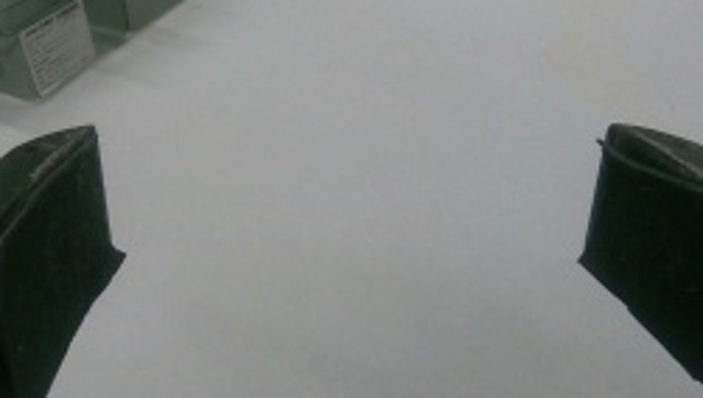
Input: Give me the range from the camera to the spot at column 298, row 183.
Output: Around 211 millimeters.
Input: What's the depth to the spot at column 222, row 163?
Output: Around 219 millimeters.
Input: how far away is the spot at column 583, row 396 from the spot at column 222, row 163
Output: Around 136 millimeters.
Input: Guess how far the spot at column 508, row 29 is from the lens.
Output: Around 291 millimeters.
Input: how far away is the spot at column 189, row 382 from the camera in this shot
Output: Around 156 millimeters.
